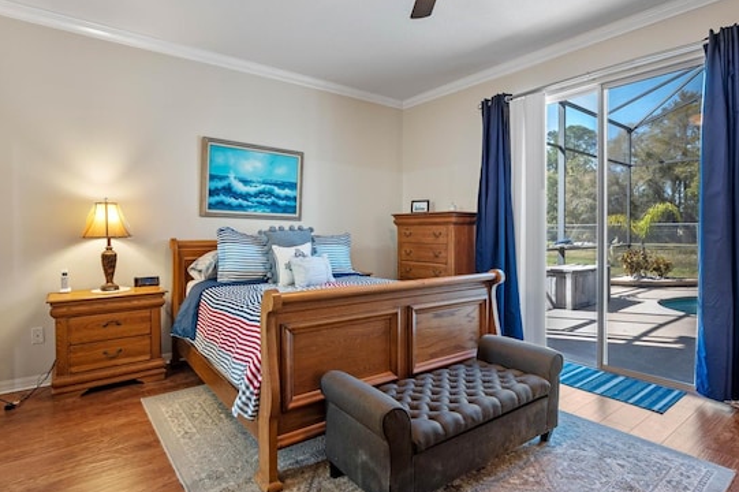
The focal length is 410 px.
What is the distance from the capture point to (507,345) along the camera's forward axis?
2.45 meters

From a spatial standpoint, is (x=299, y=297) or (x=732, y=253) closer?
(x=299, y=297)

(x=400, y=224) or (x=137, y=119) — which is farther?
(x=400, y=224)

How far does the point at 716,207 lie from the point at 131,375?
414cm

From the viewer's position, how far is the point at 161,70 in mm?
3499

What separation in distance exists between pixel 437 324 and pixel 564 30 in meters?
2.60

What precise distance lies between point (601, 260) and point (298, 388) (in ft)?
8.87

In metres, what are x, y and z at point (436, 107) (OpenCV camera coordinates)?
(0.76, -1.59, 4.68)

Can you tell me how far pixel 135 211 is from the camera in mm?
3403

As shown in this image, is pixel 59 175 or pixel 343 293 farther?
pixel 59 175

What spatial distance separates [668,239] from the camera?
3.19 metres

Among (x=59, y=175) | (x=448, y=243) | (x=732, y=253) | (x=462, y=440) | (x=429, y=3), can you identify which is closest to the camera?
(x=462, y=440)

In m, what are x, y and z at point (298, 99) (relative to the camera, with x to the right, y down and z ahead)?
(-0.74, -1.53, 4.26)

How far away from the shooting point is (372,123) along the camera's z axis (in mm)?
4856

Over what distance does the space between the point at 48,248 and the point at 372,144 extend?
10.6 ft

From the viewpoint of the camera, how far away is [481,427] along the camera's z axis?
1.85 meters

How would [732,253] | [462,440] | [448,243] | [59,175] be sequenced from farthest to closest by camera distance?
[448,243], [59,175], [732,253], [462,440]

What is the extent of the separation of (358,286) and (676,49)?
2.82 meters

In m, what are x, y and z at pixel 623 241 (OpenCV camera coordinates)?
(2.08, -0.04, 3.38)

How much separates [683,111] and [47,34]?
15.6 ft

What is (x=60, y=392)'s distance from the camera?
9.38 ft

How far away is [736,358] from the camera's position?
2578 mm

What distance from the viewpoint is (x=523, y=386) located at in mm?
2082
